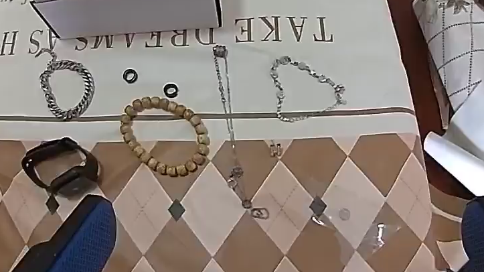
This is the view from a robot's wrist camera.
Estimate the jewelry @ (144, 104)'s real width, not how big it looks in the image. Answer in m. Tell me briefly.

Approximately 0.063 m.

